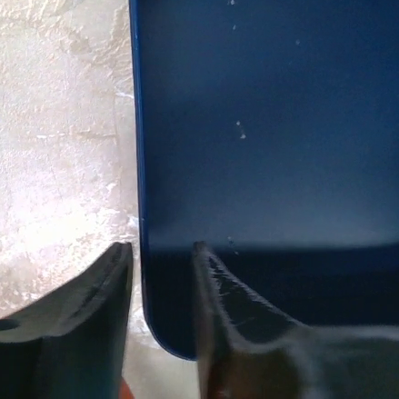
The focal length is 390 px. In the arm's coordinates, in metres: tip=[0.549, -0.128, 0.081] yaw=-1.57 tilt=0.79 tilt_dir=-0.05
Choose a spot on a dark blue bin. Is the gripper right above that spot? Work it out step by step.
Dark blue bin: pixel (318, 127)
Spot straight below the gripper: (161, 229)
Offset right in the image ≈ 0.080 m
Offset up in the image ≈ 0.052 m
Image right, in the arm's axes = (cos(yaw), sin(yaw)) = (cos(-1.57), sin(-1.57)) = (0.001, -1.000)
Image up, in the arm's axes = (-sin(yaw), cos(yaw)) = (1.000, 0.001)
Move = offset right × image right + offset up × image up = 0.080 × (0.001, -1.000) + 0.052 × (1.000, 0.001) = (0.052, -0.080) m
Goal = tip + move = (0.549, -0.128) + (0.052, -0.080) = (0.601, -0.208) m
Length of the move = √(0.052² + (-0.080)²) = 0.095 m
Lined up (within 0.02 m)? 0.095 ≥ 0.02, so no
